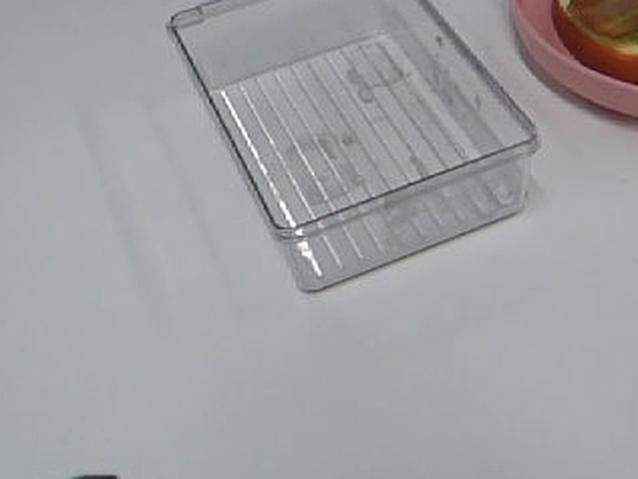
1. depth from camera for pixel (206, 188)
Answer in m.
Maybe 0.537 meters.
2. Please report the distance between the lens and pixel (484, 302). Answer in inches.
It's roughly 18.0 inches from the lens.
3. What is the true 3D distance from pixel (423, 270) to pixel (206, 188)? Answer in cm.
Around 13.2 centimeters, point to point.
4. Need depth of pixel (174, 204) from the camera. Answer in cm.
I'd estimate 53.2 centimeters.
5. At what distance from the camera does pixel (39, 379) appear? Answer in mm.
Roughly 465 millimeters from the viewpoint.
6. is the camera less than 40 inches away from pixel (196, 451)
Yep
